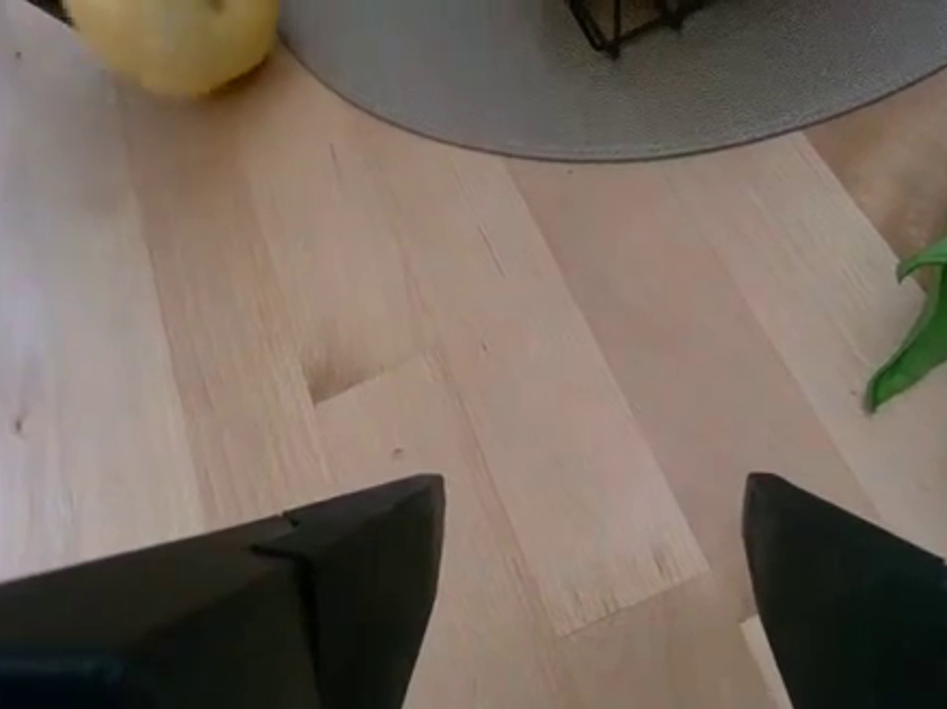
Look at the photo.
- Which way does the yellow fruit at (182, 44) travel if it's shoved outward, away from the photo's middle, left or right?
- left
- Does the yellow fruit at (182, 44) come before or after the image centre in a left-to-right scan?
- before
